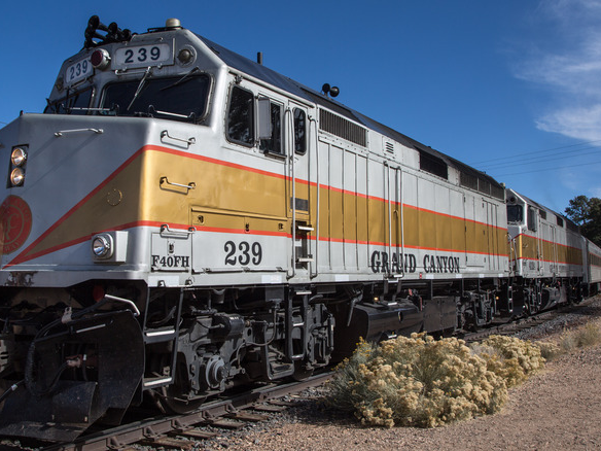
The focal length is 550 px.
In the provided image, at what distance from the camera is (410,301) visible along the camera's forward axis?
414 inches

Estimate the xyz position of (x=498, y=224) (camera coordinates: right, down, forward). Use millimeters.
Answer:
(5486, -16, 15586)

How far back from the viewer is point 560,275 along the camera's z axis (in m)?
23.5

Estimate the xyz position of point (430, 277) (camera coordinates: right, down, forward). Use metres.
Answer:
(2.51, 1.01, 10.78)

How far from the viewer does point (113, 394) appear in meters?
4.52

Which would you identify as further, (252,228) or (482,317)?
(482,317)

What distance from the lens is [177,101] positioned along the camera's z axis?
5.71 m

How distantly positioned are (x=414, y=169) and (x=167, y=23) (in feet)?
20.3

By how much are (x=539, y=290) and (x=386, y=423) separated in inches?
646

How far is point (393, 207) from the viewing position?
32.0 ft

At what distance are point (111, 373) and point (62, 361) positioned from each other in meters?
0.52

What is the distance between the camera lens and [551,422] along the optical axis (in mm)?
5821

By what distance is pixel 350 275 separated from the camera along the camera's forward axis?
812 centimetres

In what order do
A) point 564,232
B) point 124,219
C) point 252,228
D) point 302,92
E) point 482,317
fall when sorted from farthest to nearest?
point 564,232
point 482,317
point 302,92
point 252,228
point 124,219

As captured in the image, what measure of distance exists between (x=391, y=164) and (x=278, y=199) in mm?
3849

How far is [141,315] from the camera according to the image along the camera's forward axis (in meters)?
4.76

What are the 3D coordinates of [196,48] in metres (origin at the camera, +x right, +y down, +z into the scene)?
(-1.12, -1.90, 5.82)

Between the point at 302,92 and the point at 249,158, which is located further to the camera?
the point at 302,92

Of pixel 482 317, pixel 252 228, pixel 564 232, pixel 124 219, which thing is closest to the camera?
pixel 124 219

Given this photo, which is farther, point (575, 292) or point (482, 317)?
point (575, 292)

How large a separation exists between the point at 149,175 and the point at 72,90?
2.43 metres

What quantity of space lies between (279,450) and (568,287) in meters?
25.8

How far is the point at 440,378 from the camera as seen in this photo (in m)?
6.63
